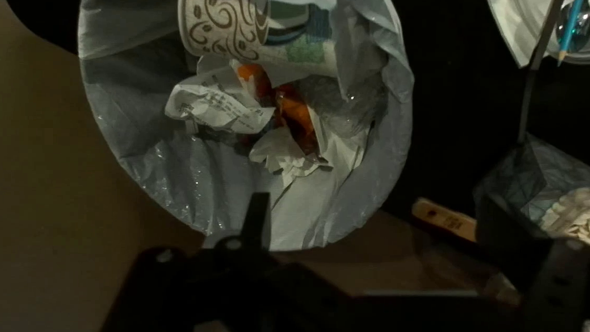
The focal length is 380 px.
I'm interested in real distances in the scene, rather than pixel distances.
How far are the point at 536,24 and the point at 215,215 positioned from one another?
36.8cm

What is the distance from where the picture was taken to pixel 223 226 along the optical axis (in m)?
0.385

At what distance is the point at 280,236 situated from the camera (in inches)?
14.92

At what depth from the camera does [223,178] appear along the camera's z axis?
42.9 centimetres

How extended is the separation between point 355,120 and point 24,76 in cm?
58.9

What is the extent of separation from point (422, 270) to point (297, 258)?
0.195 metres

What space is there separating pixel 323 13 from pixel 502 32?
291mm

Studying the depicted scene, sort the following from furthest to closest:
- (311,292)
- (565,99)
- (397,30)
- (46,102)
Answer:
(46,102), (565,99), (397,30), (311,292)

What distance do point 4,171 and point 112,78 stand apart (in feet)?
1.072

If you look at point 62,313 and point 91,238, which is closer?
point 62,313

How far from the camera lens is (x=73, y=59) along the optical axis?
0.674 metres

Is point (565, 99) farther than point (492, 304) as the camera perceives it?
Yes

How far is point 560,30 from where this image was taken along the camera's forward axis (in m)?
0.369

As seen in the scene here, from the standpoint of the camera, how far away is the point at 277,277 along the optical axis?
0.092 m

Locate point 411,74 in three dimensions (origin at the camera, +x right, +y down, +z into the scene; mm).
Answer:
(75, -59, 248)

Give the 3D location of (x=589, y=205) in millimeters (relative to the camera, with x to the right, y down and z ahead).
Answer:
(289, 39, 375)

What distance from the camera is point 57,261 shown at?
1.619 feet

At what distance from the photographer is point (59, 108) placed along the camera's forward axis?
61.8cm

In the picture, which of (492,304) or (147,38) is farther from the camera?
(147,38)

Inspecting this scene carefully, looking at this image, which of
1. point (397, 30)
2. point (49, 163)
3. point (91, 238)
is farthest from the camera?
point (49, 163)

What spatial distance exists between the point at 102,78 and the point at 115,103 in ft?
0.081

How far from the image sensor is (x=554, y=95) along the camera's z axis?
467 mm

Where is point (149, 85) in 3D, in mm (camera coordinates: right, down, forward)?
(-143, -79, 379)
